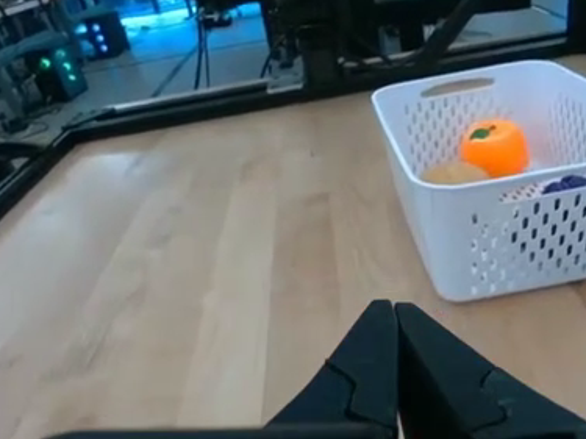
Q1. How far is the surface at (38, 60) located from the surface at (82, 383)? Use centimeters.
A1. 429

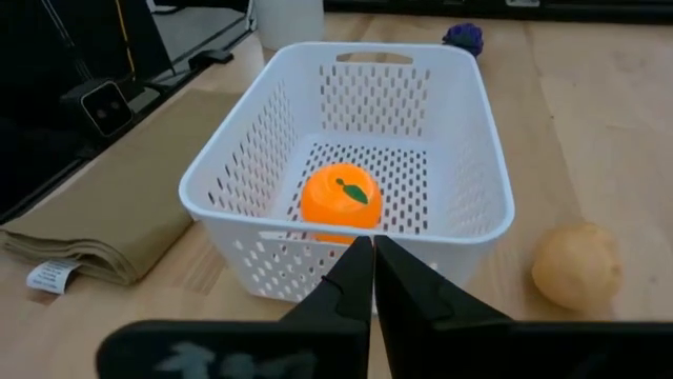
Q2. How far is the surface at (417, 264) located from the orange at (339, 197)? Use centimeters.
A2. 12

